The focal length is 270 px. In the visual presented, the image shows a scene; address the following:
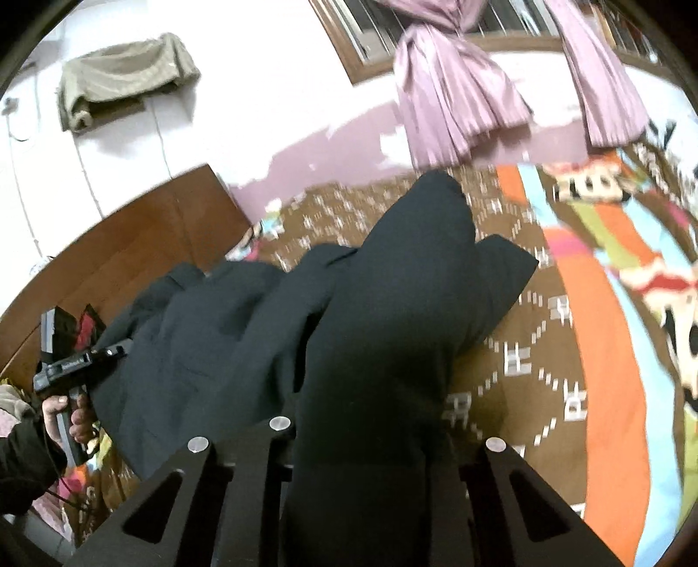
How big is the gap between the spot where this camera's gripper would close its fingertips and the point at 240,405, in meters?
0.071

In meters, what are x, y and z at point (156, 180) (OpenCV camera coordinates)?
(-0.894, -0.581, 0.943)

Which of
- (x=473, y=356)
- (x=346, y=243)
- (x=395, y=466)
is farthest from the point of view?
(x=346, y=243)

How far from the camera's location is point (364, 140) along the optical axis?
949 mm

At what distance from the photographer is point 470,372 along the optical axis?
209mm

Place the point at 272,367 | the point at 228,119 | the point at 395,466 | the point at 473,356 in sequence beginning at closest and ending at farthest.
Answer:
the point at 395,466 < the point at 272,367 < the point at 473,356 < the point at 228,119

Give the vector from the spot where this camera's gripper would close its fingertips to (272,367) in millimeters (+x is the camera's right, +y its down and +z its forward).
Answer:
(-45, 2, 25)

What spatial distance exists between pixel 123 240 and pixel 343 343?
1149mm

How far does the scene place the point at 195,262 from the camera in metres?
1.084

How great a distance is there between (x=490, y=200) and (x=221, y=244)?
1205 mm

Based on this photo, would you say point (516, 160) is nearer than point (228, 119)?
Yes

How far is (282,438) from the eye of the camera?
79mm

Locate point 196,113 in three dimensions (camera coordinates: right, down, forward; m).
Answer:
(-0.816, -1.046, 1.034)

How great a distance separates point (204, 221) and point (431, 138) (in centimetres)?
107.0

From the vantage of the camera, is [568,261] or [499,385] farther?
[568,261]

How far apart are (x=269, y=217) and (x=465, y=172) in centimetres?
76.4

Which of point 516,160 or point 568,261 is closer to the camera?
point 568,261

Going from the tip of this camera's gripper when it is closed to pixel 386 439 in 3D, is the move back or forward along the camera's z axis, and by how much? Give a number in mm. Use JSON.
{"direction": "back", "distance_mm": 56}

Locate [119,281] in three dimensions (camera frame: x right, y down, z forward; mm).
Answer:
(-872, -84, 763)

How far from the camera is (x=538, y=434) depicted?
143mm

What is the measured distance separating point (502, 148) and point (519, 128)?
0.115 metres

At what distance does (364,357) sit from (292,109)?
1229 millimetres

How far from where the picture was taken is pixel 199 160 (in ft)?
3.801

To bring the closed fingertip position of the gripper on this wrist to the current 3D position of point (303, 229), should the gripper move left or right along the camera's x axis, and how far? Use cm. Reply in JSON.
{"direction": "left", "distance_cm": 12.5}

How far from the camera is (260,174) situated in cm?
121.0

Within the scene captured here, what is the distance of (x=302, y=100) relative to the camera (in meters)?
0.896

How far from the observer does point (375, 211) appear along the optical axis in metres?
0.770
